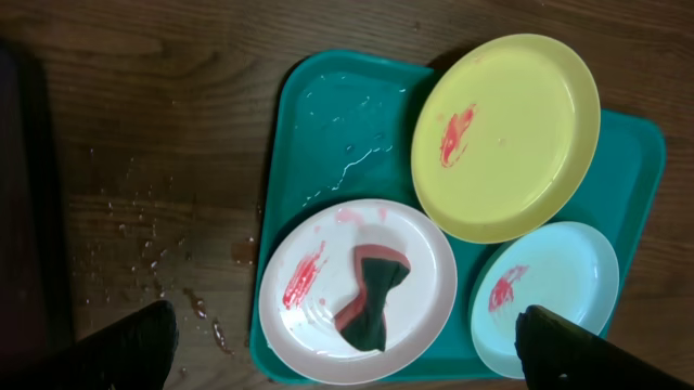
1. Along the approach axis only, how far from the fingertips to the white plate seen at (370, 221)? Report lengths in cm.
21.0
2. Along the approach vector, what's the offset from the TCP to the lime green plate seen at (506, 131)? Report lengths in cm.
24.9
3. Does the lime green plate seen at (506, 131) appear on the right-hand side relative to the gripper?
Yes.
4. Give the horizontal offset in the image from the fingertips to the white plate seen at (370, 221). Report lengths in cm.
right: 2.0
